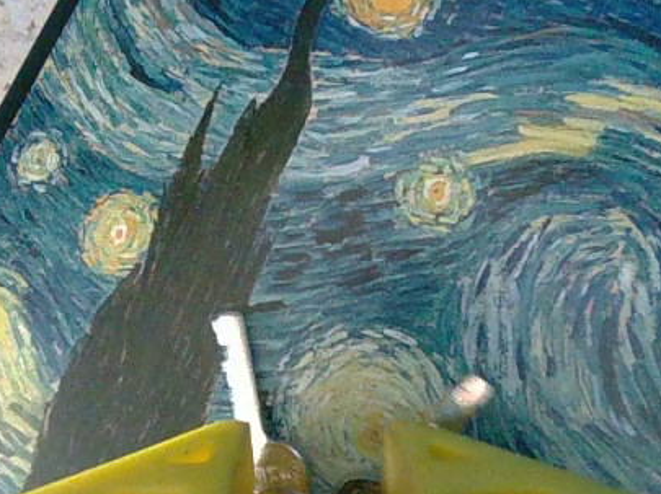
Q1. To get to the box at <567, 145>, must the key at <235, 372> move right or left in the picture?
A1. right

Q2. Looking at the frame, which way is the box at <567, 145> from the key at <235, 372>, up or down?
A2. up

